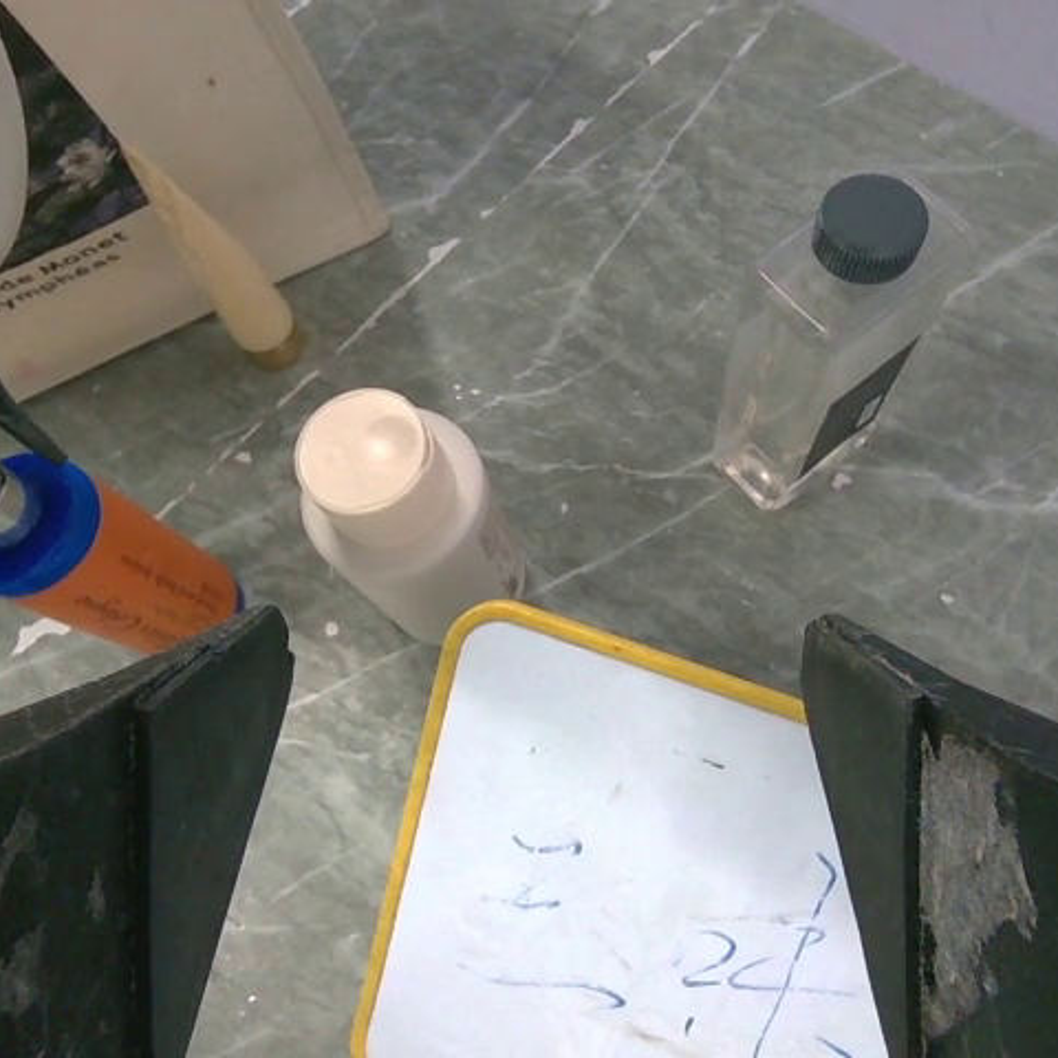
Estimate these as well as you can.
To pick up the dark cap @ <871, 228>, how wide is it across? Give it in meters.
0.04 m.
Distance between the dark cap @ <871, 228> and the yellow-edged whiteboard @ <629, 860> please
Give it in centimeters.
22 cm.
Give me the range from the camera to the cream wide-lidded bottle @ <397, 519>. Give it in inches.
11 in.
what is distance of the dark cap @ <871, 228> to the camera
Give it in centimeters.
28 cm.
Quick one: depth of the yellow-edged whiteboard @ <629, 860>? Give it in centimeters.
29 cm.
